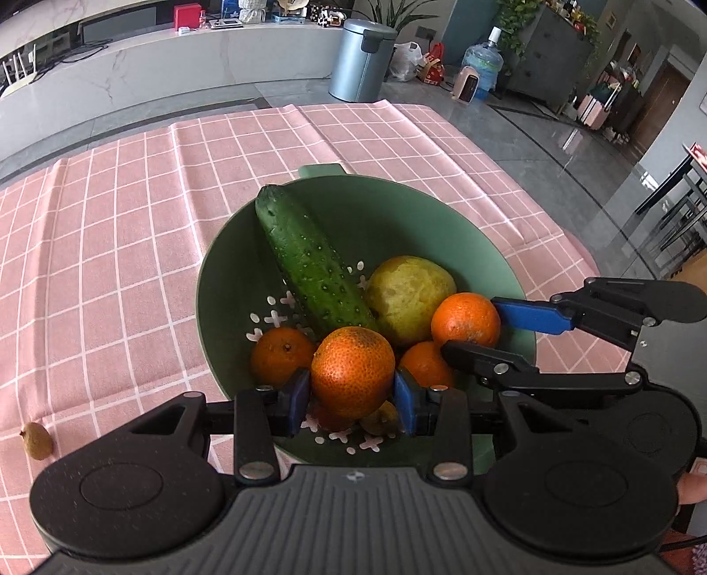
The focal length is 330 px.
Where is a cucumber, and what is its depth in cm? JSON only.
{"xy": [317, 276], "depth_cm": 18.3}
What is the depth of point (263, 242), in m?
0.211
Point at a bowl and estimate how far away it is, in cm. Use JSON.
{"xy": [374, 220], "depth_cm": 24.0}
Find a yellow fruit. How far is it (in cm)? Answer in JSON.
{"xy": [406, 288], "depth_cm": 20.7}
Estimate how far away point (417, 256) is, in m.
0.253
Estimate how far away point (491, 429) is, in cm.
8.9
